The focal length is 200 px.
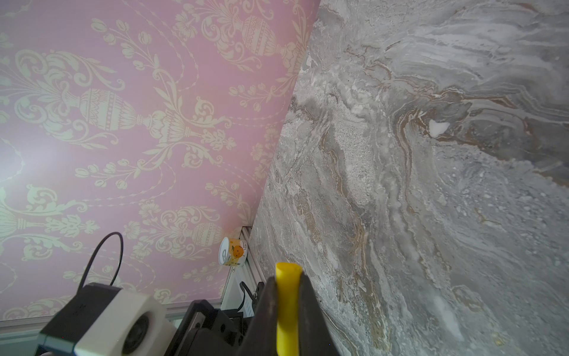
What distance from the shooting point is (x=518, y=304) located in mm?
154

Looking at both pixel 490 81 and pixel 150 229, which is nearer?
pixel 490 81

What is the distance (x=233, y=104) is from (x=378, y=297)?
1.679 feet

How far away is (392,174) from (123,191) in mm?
600

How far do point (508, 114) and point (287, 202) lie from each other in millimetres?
363

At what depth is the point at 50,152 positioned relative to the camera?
0.421 m

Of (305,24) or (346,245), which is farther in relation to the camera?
(305,24)

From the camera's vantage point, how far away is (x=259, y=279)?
1.687ft

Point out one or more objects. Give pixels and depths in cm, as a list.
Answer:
- yellow pen cap [288,296]: 8.7 cm
- small tub [232,251]: 58.0 cm

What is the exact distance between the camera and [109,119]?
44.6 centimetres

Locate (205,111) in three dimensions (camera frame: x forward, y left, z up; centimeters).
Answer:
(52.5, 21.2, 15.3)

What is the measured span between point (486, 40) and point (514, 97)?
2.67 inches

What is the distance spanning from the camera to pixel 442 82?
22.9 cm

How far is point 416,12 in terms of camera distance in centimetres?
27.1

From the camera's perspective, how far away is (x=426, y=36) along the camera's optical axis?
9.97 inches

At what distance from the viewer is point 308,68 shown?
1.609 ft

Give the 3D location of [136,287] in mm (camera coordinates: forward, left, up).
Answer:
(588, 444, -313)

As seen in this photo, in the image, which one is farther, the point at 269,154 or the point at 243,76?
the point at 269,154
